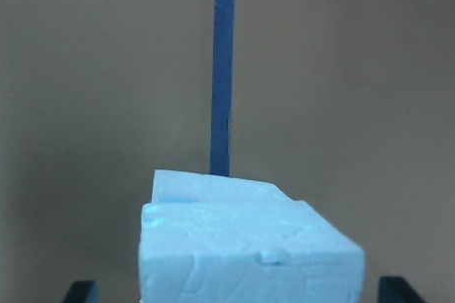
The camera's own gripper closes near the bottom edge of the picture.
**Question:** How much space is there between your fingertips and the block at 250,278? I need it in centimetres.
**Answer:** Approx. 3.9 centimetres

